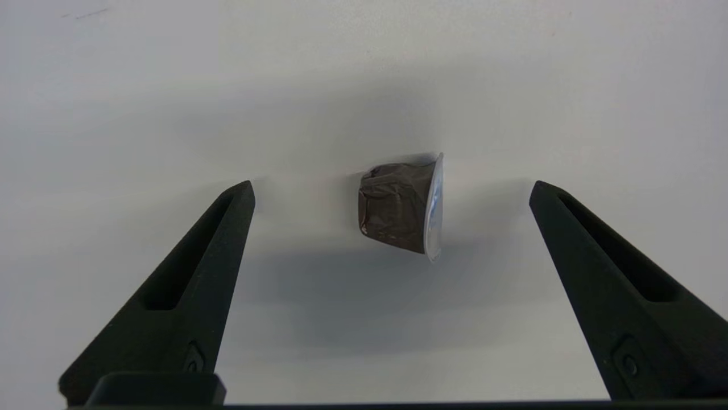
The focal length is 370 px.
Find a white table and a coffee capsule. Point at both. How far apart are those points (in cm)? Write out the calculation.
White table: at (114, 85), depth ≈ 12.1 cm
Coffee capsule: at (401, 206), depth ≈ 11.7 cm
Gap in the image plane ≈ 10.4 cm
Depth gap = 12.1 − 11.7 = 0.4 cm
Distance = √(gap in the image plane² + depth gap²) = √(10.4² + 0.4²) = 10.4 cm
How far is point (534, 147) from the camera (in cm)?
13.0
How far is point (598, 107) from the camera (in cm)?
12.6
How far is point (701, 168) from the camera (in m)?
0.133
